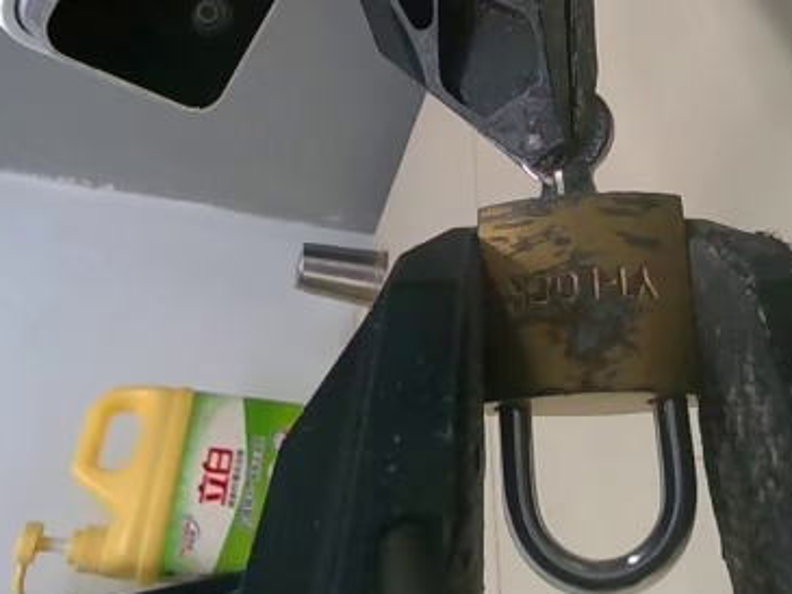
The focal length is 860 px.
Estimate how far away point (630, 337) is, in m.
0.09
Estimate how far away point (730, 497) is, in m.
0.08
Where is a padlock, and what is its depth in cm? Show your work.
Location: (591, 308)
Edge pixels: (586, 193), (599, 592)
Apparent size = √((599 - 586)² + (592 - 193)²) = 399 px
Physical size ≈ 4.5 cm
Distance from the camera = focal length · physical size / apparent size = 860 · 4.5 / 399 = 9.7 cm
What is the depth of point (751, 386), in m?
0.07
